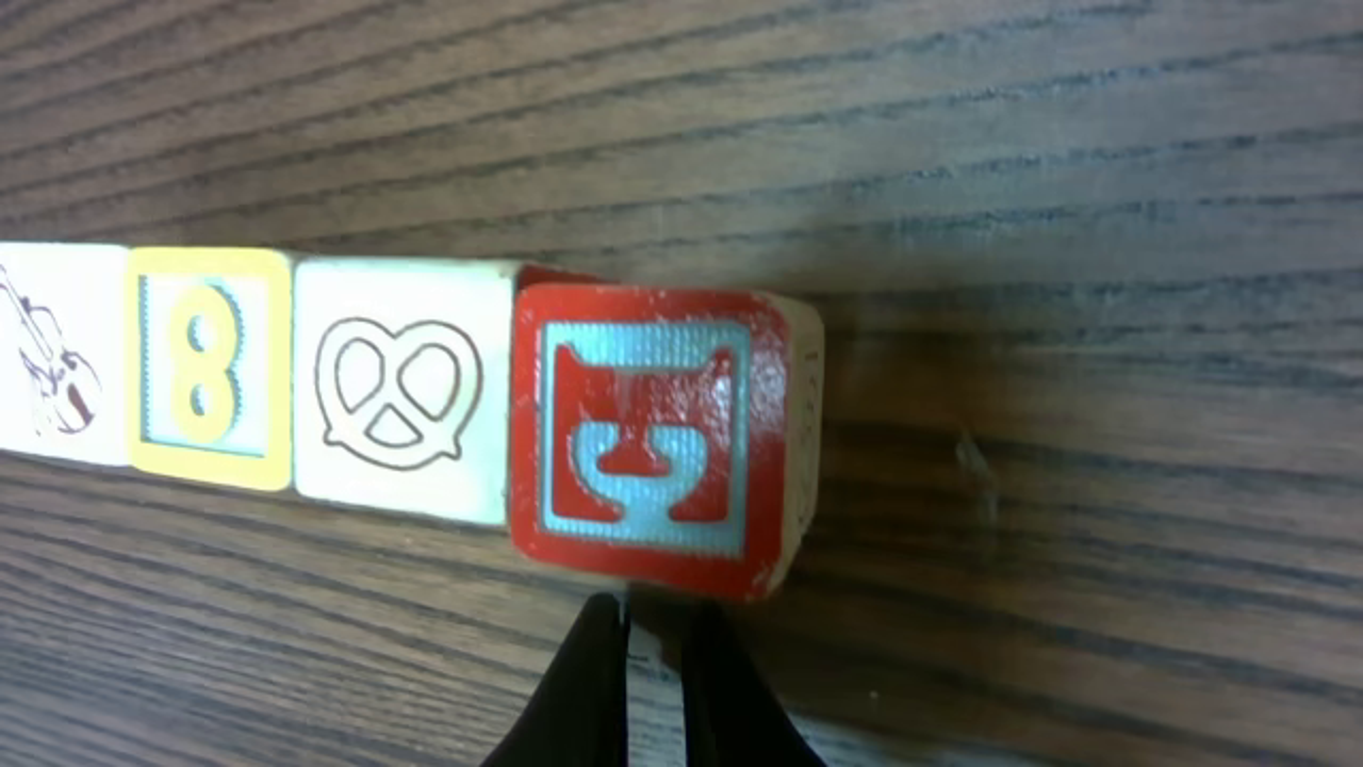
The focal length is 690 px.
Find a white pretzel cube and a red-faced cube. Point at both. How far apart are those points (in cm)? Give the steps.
White pretzel cube: at (399, 318), depth ~ 7.8 cm
Red-faced cube: at (665, 376), depth ~ 6.9 cm
Difference in the image plane ~ 3.1 cm
Depth difference = 7.8 - 6.9 = 0.9 cm
Straight-line distance = sqrt(difference in the image plane**2 + depth difference**2) = sqrt(3.1**2 + 0.9**2) = 3.2 cm
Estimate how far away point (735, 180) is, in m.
0.096
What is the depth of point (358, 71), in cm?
11.4
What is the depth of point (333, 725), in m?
0.124
